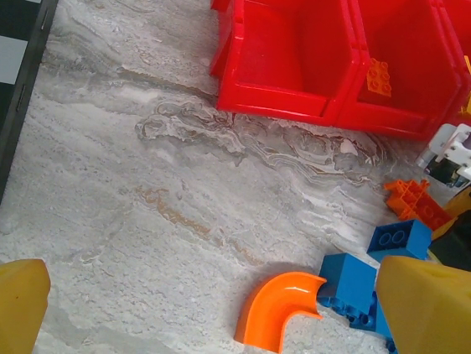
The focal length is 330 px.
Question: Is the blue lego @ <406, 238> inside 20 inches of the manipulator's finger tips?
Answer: yes

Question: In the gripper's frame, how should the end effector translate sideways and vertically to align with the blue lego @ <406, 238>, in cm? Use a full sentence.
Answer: The alignment correction needed for the blue lego @ <406, 238> in gripper coordinates is 17.2 centimeters right and 11.9 centimeters down.

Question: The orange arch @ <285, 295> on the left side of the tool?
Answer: no

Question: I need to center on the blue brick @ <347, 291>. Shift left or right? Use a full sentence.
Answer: Compared with the jaws, the blue brick @ <347, 291> is off to the right.

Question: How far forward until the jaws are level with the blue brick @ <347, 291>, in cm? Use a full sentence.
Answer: Counting only the direction the gripper points, the blue brick @ <347, 291> is ahead of the jaw tips by 12.2 centimeters.

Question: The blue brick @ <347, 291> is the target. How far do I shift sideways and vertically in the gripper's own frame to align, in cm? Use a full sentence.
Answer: Aligning the claw with the blue brick @ <347, 291> in the gripper's frame takes 11.1 centimeters right and 14.2 centimeters down.

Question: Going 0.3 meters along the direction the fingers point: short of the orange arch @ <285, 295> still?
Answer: no

